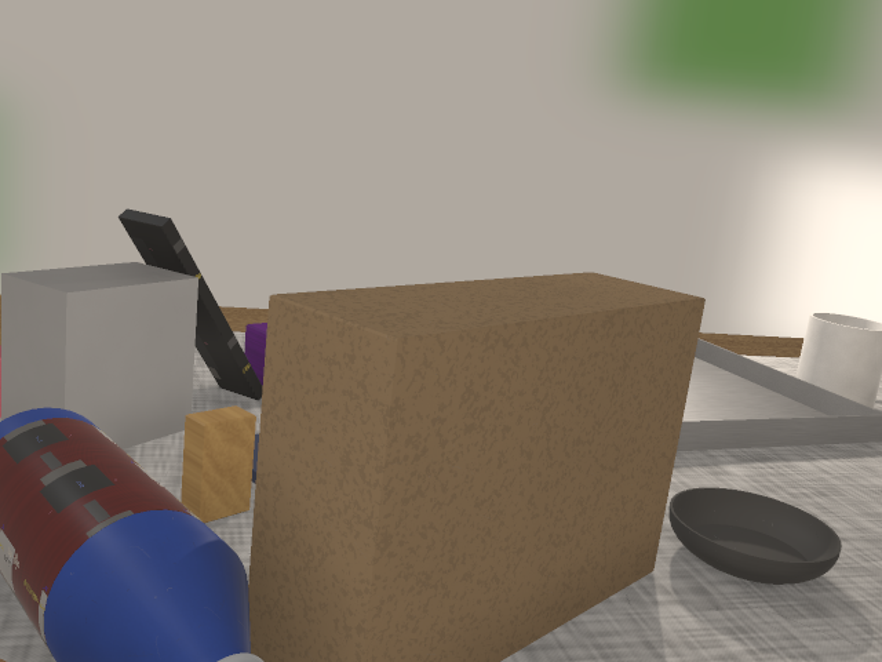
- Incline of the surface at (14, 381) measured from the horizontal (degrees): 90
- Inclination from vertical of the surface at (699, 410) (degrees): 90
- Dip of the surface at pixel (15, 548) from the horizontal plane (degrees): 74
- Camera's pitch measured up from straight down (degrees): 77
